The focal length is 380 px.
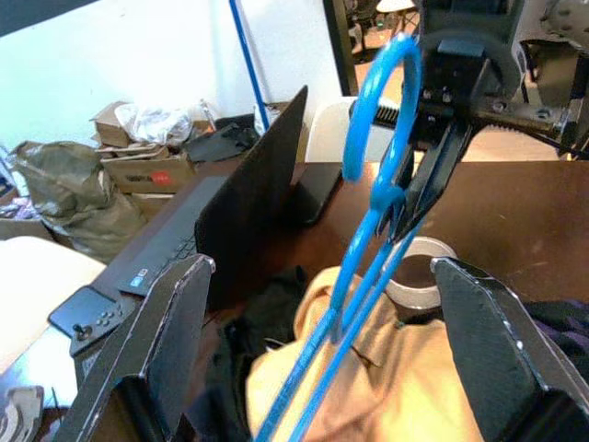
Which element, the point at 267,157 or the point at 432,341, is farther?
the point at 267,157

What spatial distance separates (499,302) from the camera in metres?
0.08

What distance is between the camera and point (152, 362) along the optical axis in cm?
6.8

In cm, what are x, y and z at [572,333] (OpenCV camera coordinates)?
(24.0, 10.0, 32.8)

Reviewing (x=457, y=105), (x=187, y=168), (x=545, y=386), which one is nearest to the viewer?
(x=545, y=386)

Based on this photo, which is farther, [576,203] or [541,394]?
[576,203]

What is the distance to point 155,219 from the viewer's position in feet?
2.40

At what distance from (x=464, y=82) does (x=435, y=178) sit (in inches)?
2.05

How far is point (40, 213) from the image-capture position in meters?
1.40

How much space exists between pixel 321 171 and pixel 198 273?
23.06 inches

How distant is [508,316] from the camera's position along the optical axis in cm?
7.8

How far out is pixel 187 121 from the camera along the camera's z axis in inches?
57.49

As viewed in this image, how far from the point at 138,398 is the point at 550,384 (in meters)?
0.07

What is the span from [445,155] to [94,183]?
1519 mm

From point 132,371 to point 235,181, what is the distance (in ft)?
1.11

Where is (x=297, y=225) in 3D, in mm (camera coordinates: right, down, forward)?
(-2, 8, 579)

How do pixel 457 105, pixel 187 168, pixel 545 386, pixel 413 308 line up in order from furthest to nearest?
pixel 187 168 > pixel 413 308 > pixel 457 105 > pixel 545 386

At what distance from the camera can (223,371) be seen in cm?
29.3

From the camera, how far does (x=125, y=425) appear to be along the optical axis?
0.06 m

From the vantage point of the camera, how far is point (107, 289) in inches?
23.67

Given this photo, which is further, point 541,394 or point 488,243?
point 488,243

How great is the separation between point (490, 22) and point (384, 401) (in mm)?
219

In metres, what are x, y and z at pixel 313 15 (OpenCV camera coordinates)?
(0.045, -0.655, 1.195)
